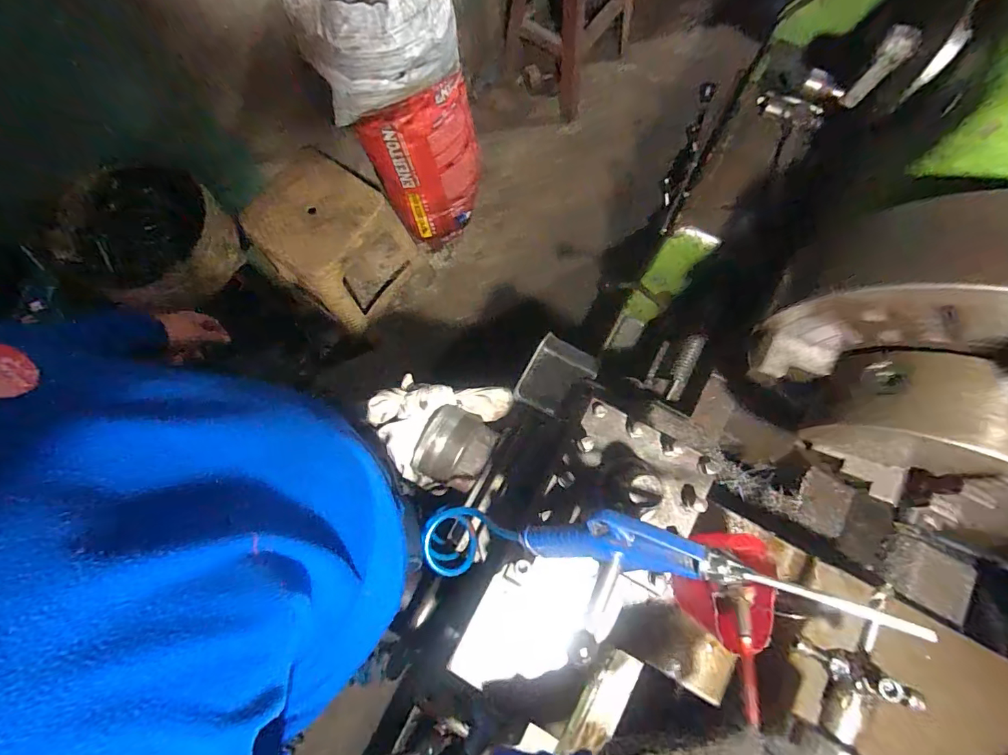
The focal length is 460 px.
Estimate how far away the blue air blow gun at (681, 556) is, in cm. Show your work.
Opposite edges: (519, 540), (935, 632)
Physical size ≈ 29.7 cm
Size in the image = sqrt((935 - 519)^2 + (632 - 540)^2) = 426 px
Depth = focal length * physical size / size in the image = 460 * 29.7 / 426 = 32.1 cm
